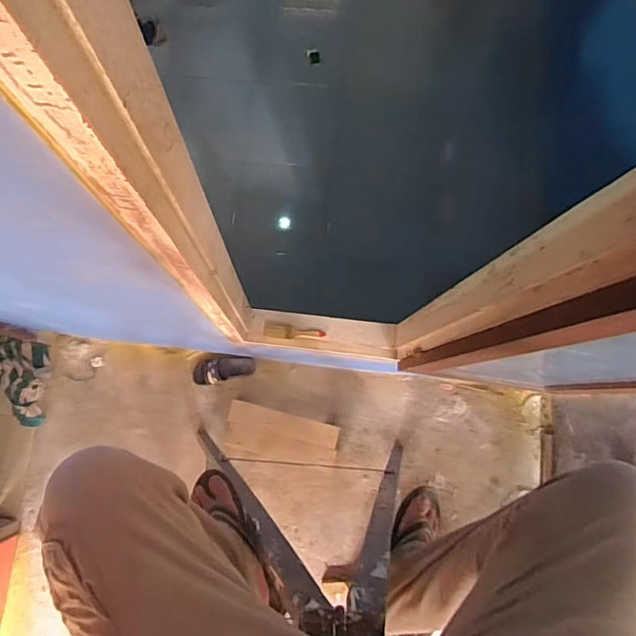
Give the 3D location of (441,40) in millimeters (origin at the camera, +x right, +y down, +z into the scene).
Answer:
(469, -1091, 1939)

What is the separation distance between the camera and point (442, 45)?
6.364 ft

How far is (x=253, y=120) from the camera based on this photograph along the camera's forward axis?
2341 millimetres

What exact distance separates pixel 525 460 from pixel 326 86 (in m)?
1.781

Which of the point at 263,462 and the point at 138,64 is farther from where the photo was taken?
the point at 263,462

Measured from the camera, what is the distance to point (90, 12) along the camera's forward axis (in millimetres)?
265

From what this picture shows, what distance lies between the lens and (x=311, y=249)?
2563 mm

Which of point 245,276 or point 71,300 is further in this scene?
point 245,276

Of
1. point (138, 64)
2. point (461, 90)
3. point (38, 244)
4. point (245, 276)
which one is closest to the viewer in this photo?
point (138, 64)

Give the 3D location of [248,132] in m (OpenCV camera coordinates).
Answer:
(-0.362, -0.936, 2.379)

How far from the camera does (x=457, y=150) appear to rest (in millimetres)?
1938

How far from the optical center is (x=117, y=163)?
1.169 ft

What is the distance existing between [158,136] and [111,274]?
1037mm

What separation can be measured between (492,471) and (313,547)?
762 millimetres

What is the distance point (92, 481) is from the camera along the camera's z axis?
51.4 centimetres

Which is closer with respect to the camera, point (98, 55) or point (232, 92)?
point (98, 55)

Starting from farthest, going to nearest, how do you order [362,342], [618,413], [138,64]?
[618,413] > [362,342] > [138,64]

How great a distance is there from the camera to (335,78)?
2.172 meters

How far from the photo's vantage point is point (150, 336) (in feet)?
4.838

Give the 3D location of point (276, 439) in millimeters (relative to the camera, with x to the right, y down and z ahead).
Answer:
(-179, 481, 1963)

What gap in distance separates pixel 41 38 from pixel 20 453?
202.3 centimetres

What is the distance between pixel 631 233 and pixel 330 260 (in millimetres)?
2050

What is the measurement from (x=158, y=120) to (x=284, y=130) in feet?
6.662
